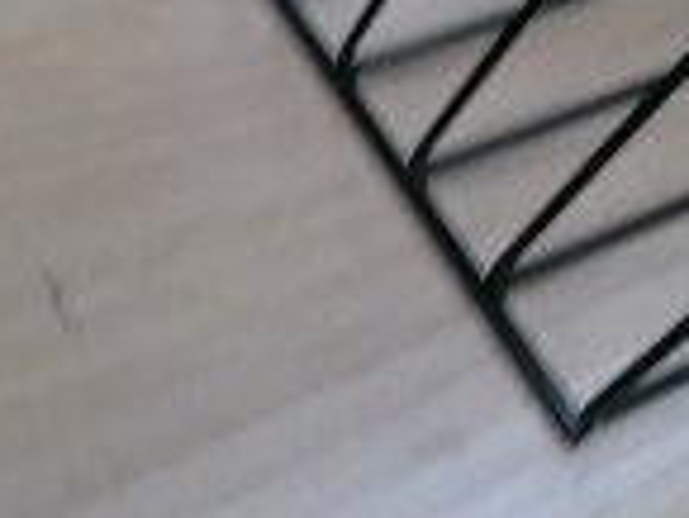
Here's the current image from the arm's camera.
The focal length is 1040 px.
Work out how far the spot at pixel (135, 354) is from the camera's viewpoint.
1. 11.8 cm
2. 19.8 cm
Answer:
2.
Work out how far the spot at pixel (230, 273) is from the camera's viewpoint.
1. 10.0 cm
2. 20.9 cm
3. 30.3 cm
4. 14.4 cm
Answer:
2.
Work out how far the spot at pixel (515, 192) is from the camera's viewpoint.
1. 15.9 cm
2. 7.8 cm
3. 11.1 cm
4. 22.6 cm
Answer:
4.
